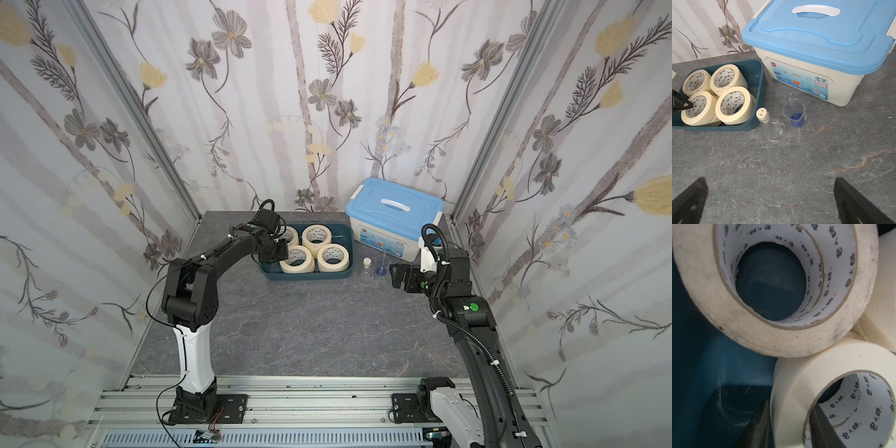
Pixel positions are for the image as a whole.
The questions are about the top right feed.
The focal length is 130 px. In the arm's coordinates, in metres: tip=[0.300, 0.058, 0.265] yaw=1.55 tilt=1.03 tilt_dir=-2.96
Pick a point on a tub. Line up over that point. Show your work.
Tub: at (820, 50)
Going straight down, the gripper lands at: (803, 191)
Gap right in the image ≈ 0.075 m
Gap up in the image ≈ 0.210 m
Image right, in the arm's axes = (cos(yaw), sin(yaw)) = (cos(1.55), sin(1.55)) = (0.021, 1.000)
Image up, in the arm's axes = (-sin(yaw), cos(yaw)) = (-1.000, 0.021)
Move = gap right * image right + gap up * image up = 0.075 * (0.021, 1.000) + 0.210 * (-1.000, 0.021) = (-0.208, 0.079) m
Target = tip + move = (0.300, 0.058) + (-0.208, 0.079) = (0.092, 0.137) m
Length of the move = sqrt((-0.208)^2 + 0.079^2) = 0.222 m
Already lined up (within 0.02 m)? 0.222 >= 0.02, so no
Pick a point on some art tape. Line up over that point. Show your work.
Art tape: at (739, 118)
Going straight down, the gripper lands at: (803, 191)
Gap right in the image ≈ -0.149 m
Gap up in the image ≈ 0.166 m
Image right, in the arm's axes = (cos(yaw), sin(yaw)) = (cos(1.55), sin(1.55)) = (0.021, 1.000)
Image up, in the arm's axes = (-sin(yaw), cos(yaw)) = (-1.000, 0.021)
Move = gap right * image right + gap up * image up = -0.149 * (0.021, 1.000) + 0.166 * (-1.000, 0.021) = (-0.169, -0.146) m
Target = tip + move = (0.300, 0.058) + (-0.169, -0.146) = (0.131, -0.088) m
Length of the move = sqrt((-0.169)^2 + (-0.146)^2) = 0.223 m
Already lined up (within 0.02 m)? 0.223 >= 0.02, so no
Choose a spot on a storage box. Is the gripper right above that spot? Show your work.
Storage box: at (712, 128)
Going straight down, the gripper lands at: (803, 191)
Gap right in the image ≈ -0.245 m
Gap up in the image ≈ 0.151 m
Image right, in the arm's axes = (cos(yaw), sin(yaw)) = (cos(1.55), sin(1.55)) = (0.021, 1.000)
Image up, in the arm's axes = (-sin(yaw), cos(yaw)) = (-1.000, 0.021)
Move = gap right * image right + gap up * image up = -0.245 * (0.021, 1.000) + 0.151 * (-1.000, 0.021) = (-0.156, -0.242) m
Target = tip + move = (0.300, 0.058) + (-0.156, -0.242) = (0.144, -0.184) m
Length of the move = sqrt((-0.156)^2 + (-0.242)^2) = 0.288 m
Lined up (within 0.02 m)? 0.288 >= 0.02, so no
